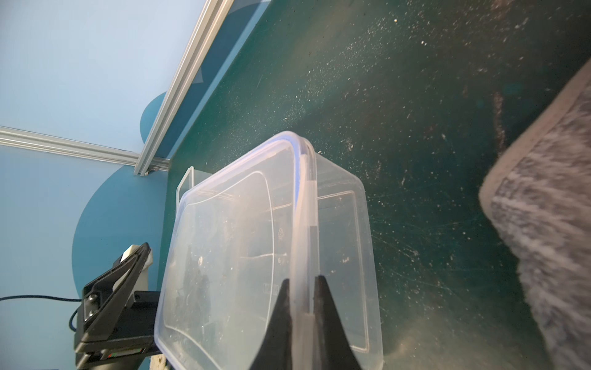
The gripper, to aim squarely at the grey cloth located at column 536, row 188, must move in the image up.
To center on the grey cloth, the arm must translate right.
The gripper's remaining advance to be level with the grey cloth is 0.020 meters.
